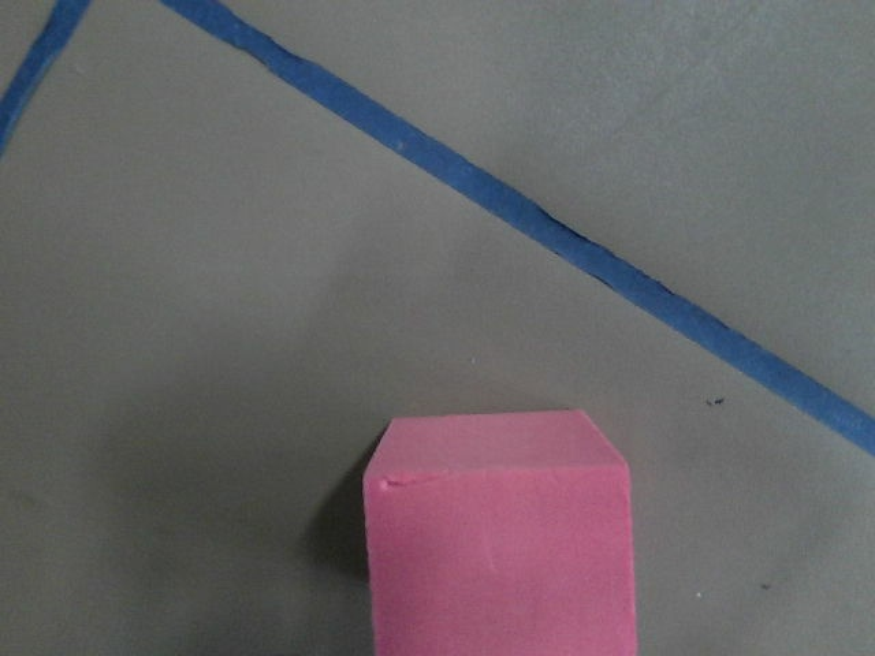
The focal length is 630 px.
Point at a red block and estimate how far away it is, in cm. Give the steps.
Position in the image: (498, 540)
Edge pixels: (367, 542), (632, 531)
Apparent size = sqrt((632 - 367)**2 + (542 - 531)**2) = 265 px
Physical size ~ 6.2 cm
Depth = focal length * physical size / apparent size = 630 * 6.2 / 265 = 14.7 cm
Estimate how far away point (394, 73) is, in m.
0.20
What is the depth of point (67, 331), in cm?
20.9
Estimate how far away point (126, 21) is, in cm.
19.9
